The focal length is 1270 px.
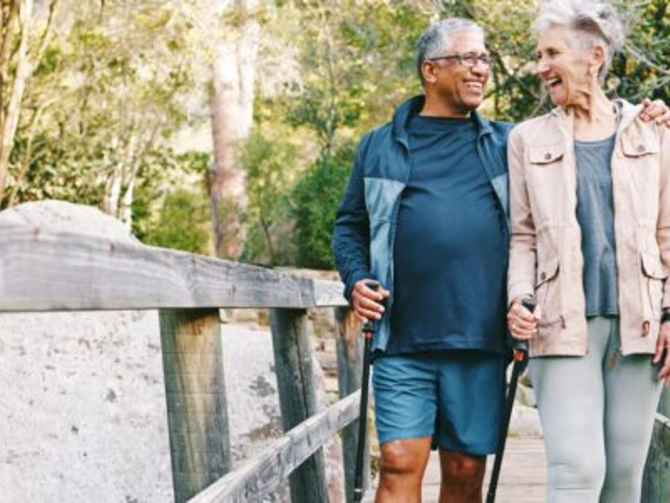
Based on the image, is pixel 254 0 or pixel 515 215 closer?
pixel 515 215

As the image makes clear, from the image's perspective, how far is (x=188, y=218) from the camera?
74.8 ft

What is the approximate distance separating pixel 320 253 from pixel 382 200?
1220 cm

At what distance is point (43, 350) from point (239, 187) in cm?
1420

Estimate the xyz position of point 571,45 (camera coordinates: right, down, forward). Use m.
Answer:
(0.63, -0.55, 3.38)

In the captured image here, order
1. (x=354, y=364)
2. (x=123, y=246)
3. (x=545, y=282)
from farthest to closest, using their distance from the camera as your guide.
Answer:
(x=354, y=364)
(x=545, y=282)
(x=123, y=246)

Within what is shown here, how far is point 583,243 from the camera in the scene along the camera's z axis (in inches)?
130

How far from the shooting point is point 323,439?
4.55 metres

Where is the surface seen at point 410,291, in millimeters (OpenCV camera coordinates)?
(223, 117, 3755)

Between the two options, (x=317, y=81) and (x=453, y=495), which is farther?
(x=317, y=81)

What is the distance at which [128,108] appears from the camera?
19.4 metres

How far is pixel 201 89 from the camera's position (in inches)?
813

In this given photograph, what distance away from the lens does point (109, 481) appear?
5.15 meters

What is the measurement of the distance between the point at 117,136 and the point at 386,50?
4.34m

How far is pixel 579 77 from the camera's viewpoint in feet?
11.1

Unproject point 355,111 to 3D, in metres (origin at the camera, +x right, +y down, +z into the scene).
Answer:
(0.32, -2.23, 20.26)

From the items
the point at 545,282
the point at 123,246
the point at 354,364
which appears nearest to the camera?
the point at 123,246

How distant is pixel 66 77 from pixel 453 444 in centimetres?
1504

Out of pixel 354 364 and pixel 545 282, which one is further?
pixel 354 364

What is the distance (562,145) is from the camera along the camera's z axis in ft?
11.0

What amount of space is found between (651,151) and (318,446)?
1714 millimetres

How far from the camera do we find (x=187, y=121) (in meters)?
22.6

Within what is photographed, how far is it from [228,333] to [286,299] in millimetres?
2524
